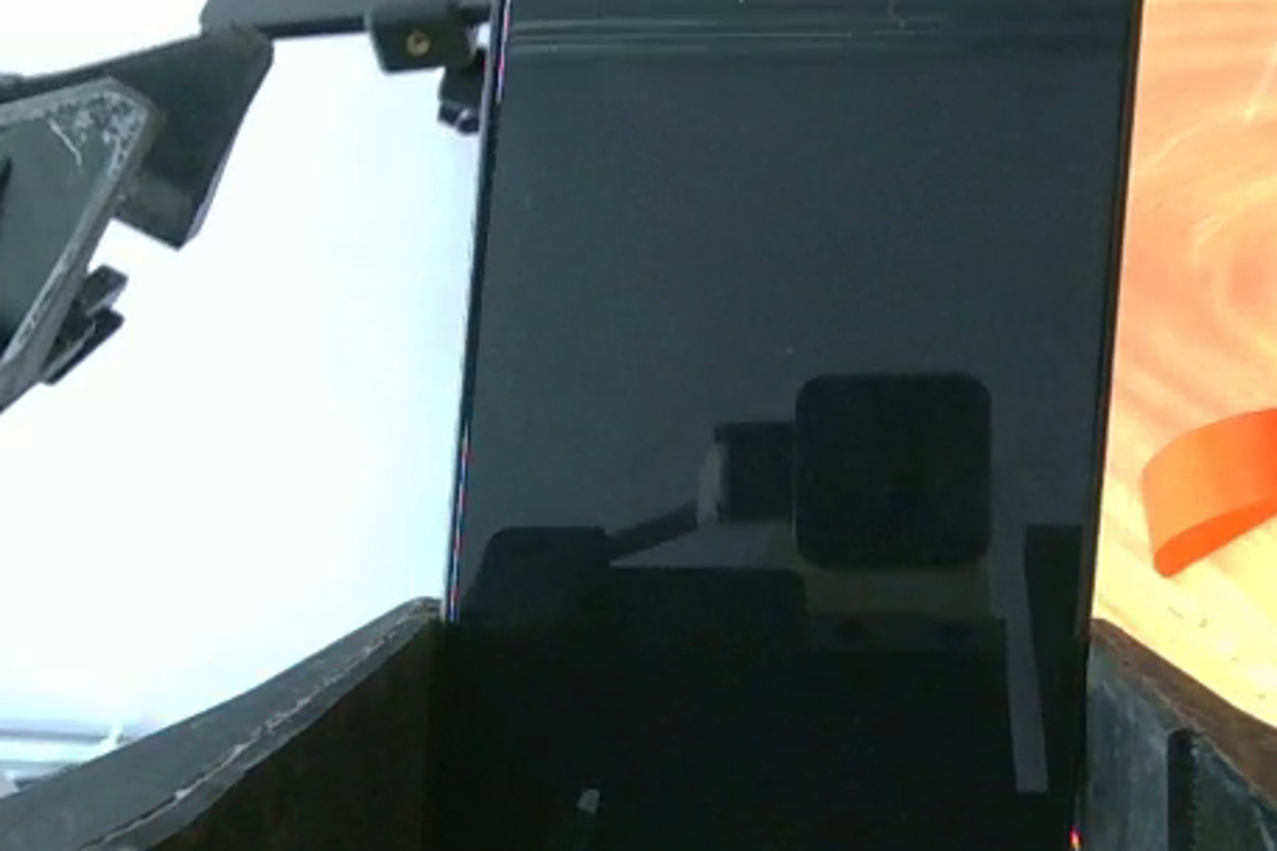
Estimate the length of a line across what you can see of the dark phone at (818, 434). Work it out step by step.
Real size ~ 6.9 cm
Edge pixels: (466, 407), (1100, 456)
Size in the image = sqrt((1100 - 466)**2 + (456 - 407)**2) = 636 px
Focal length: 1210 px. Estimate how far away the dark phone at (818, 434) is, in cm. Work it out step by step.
Depth = focal length * real size / size in the image = 1210 * 6.9 / 636 = 13.1 cm
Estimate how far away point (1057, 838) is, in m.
0.13
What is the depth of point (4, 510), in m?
0.69
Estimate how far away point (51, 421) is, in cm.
68.1
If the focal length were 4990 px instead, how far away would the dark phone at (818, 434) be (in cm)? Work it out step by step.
Depth = focal length * real size / size in the image = 4990 * 6.9 / 636 = 54.1 cm
